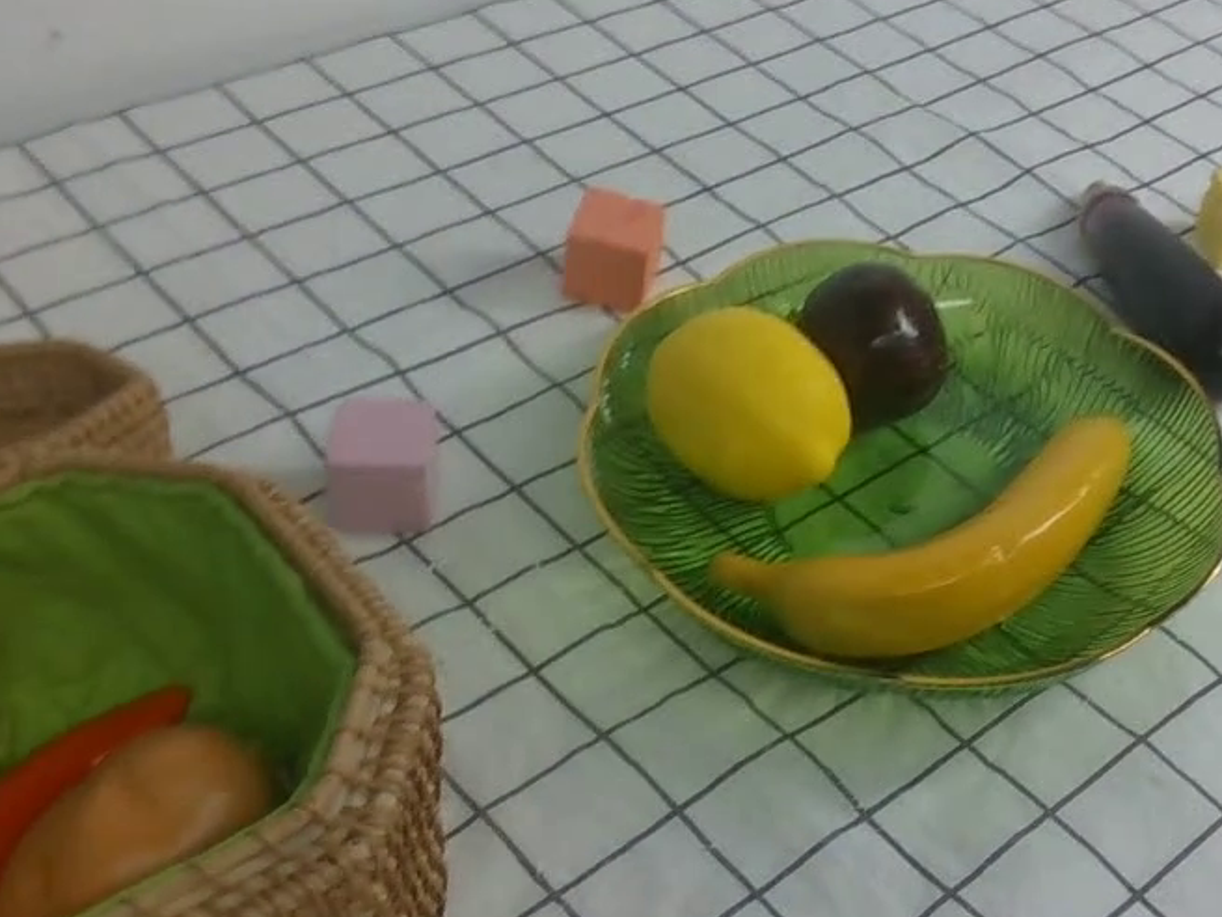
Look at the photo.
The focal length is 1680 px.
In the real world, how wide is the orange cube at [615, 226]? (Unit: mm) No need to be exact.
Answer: 41 mm.
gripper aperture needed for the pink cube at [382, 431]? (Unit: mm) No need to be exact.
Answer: 37 mm.
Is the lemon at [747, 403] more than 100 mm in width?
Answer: No.
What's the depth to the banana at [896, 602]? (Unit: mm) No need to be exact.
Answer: 588 mm.
